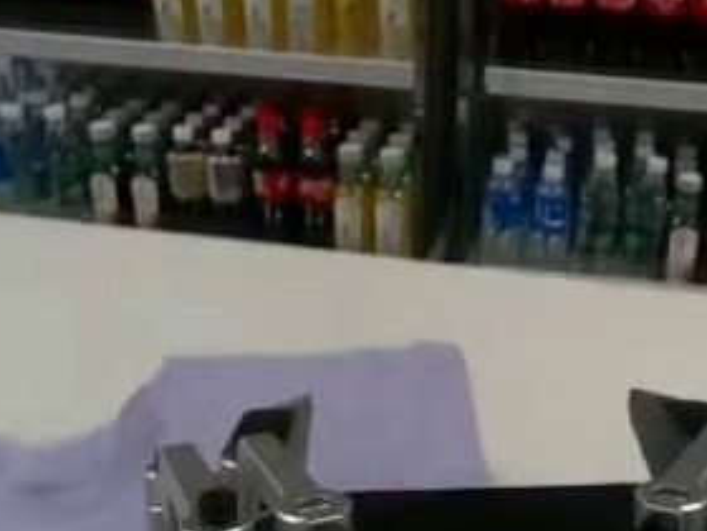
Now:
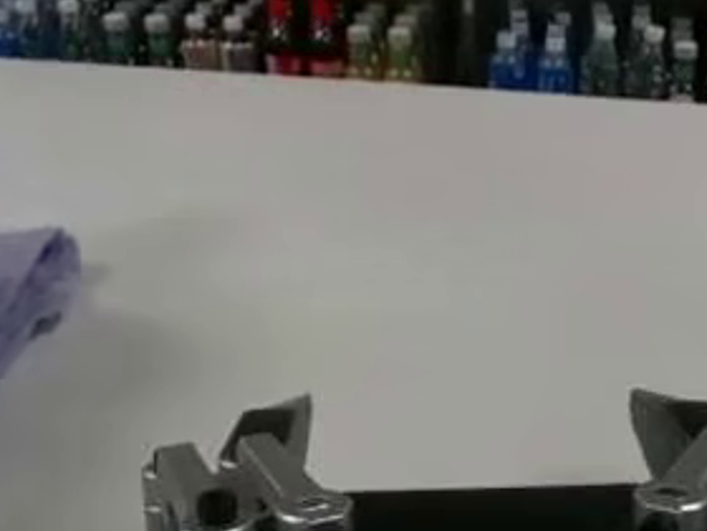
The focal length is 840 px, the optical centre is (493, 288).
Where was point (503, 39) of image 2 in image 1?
[500, 163]
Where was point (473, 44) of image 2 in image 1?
[468, 167]
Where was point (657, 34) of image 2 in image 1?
[660, 165]
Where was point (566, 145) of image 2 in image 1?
[528, 342]
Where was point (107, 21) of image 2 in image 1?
[93, 129]
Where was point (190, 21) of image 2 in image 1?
[179, 132]
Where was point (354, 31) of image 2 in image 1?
[346, 150]
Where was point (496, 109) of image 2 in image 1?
[452, 289]
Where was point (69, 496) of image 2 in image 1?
out of view
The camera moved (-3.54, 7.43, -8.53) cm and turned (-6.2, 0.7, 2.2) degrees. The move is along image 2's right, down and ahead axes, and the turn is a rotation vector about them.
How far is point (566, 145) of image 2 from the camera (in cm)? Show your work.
Same point in image 1: (528, 342)
Lens distortion: small
Corrected for the turn = (528, 342) rotated by (6.2, -0.7, -2.2) degrees = (518, 250)
Shift in y = 250 - 145 = 105 px
Pixels from centre = 250 - 288 = -38 px
Depth = (focal length × move down - pixels from centre × move ahead) / shift = (840 × 7.43 - (-38) × (-8.53)) / 105 = (6241.2 - 324.14) / 105 = 5917.06 / 105 = 56.4 cm
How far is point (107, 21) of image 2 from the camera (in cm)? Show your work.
Same point in image 1: (93, 129)
Lens distortion: small
Corrected for the turn = (93, 129) rotated by (6.2, -0.7, -2.2) degrees = (62, 48)
Shift in x = 62 - 107 = -45 px
Pixels from centre = 62 - 493 = -431 px
Depth = (focal length × move right - pixels from centre × move ahead) / shift = (840 × (-3.54) - (-431) × (-8.53)) / (-45) = (-2973.6 - 3676.43) / (-45) = -6650.03 / (-45) = 147.8 cm
